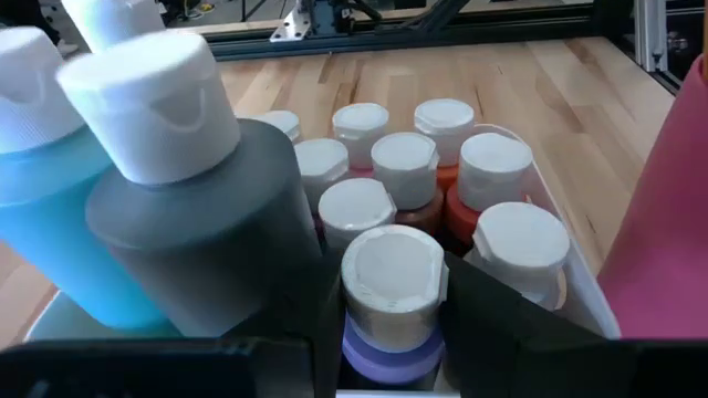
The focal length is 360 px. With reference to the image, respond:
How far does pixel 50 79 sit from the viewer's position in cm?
8.7

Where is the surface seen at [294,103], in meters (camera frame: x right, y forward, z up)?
(-0.070, 0.404, 0.112)

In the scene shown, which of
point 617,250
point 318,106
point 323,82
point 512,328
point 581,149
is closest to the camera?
point 512,328

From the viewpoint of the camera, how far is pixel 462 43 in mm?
478

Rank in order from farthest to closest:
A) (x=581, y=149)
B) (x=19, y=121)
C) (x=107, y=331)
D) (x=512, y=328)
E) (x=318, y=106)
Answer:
(x=318, y=106)
(x=581, y=149)
(x=107, y=331)
(x=19, y=121)
(x=512, y=328)

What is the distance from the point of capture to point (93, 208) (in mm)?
78

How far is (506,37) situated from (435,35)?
0.092 m

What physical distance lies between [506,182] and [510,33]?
427 millimetres

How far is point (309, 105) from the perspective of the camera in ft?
1.301

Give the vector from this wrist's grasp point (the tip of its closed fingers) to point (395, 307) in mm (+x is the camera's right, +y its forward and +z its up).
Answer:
(-1, -28, -5)

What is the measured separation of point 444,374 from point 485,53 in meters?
0.444

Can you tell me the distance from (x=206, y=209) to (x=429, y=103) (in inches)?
4.96

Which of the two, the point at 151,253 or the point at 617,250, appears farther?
the point at 617,250

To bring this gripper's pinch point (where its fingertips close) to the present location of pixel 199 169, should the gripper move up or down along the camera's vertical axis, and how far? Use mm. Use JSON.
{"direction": "up", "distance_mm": 26}

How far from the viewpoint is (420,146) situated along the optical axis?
0.143m

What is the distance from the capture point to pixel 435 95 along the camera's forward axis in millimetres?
387

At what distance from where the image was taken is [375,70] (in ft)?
1.472

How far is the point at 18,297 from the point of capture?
0.777 feet

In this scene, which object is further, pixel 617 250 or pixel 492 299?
pixel 617 250

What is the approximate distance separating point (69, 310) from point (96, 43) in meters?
0.098

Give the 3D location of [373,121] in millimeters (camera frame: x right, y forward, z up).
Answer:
(7, 161, 36)

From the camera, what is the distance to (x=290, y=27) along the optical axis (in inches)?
20.35

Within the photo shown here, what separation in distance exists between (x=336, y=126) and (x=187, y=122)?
0.100 metres

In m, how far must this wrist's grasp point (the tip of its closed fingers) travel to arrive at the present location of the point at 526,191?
0.062

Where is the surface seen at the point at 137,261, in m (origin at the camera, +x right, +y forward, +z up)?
(-0.046, 0.074, -0.012)

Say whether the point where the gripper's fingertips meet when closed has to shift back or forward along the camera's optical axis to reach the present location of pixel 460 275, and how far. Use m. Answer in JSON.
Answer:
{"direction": "back", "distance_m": 0.023}

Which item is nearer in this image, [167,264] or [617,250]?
[167,264]
